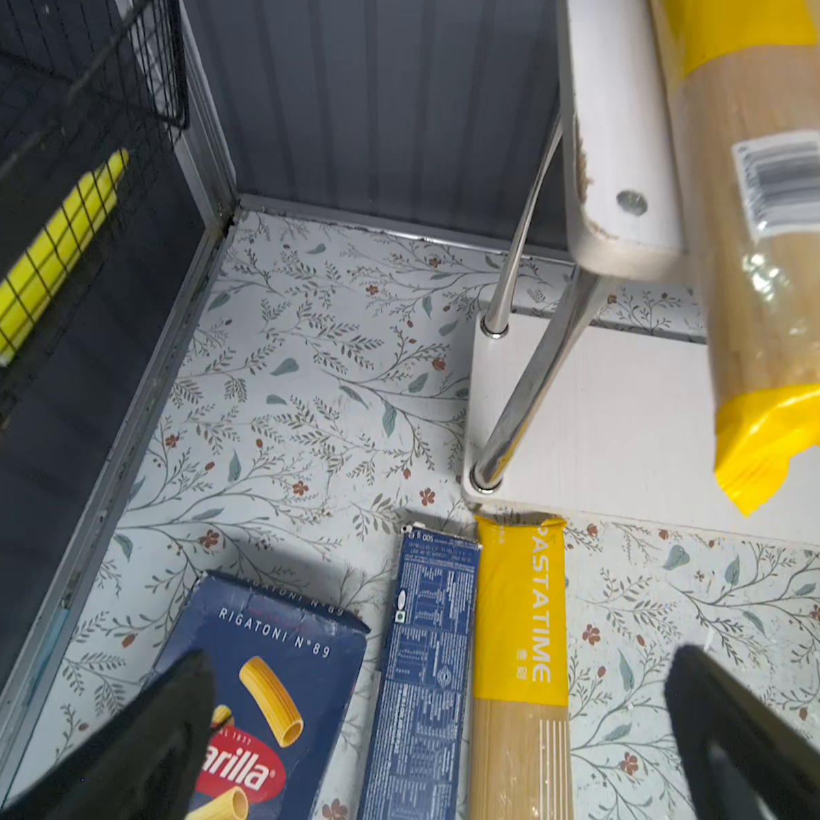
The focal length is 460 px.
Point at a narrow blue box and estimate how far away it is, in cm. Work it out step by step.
Position in the image: (411, 781)
Edges: (381, 671), (467, 684)
Size in pixels = sqrt((467 - 381)^2 + (684 - 671)^2) = 87 px
Physical size ≈ 7.0 cm
Distance = focal length * physical size / size in pixels = 460 * 7.0 / 87 = 37.0 cm
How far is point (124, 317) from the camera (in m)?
0.48
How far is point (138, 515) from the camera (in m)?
0.43
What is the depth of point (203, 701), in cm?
9.0
